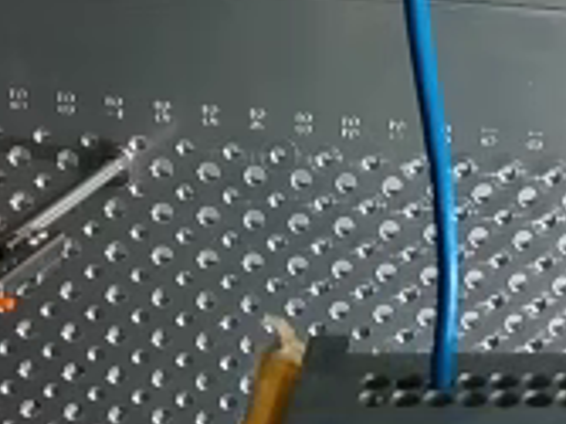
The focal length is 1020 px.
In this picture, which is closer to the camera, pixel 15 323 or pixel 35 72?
pixel 35 72

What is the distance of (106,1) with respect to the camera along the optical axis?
0.44m

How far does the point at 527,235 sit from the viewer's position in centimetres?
44.5

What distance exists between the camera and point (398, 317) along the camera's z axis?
0.46m

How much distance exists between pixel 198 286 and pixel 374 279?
0.260ft

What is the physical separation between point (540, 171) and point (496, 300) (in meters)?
0.06

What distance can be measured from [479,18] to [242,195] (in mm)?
128

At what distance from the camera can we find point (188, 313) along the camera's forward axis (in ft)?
1.56

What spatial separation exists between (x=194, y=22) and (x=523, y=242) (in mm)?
170

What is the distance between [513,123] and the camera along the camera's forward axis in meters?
0.43

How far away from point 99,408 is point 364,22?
8.62 inches

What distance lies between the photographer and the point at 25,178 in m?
0.47

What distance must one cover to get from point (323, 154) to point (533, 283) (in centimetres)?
11.0

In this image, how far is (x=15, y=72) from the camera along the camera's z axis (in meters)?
0.46

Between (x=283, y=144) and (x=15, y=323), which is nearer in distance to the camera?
(x=283, y=144)

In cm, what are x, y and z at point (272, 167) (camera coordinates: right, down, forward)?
(-0.4, -1.9, 45.1)

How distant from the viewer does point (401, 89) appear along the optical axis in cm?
43.2

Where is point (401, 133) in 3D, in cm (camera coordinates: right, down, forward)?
(5.0, -3.4, 43.7)

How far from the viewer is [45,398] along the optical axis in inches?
19.63

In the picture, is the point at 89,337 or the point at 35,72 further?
the point at 89,337

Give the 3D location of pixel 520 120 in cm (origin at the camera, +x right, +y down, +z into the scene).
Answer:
(10.1, -4.0, 42.8)
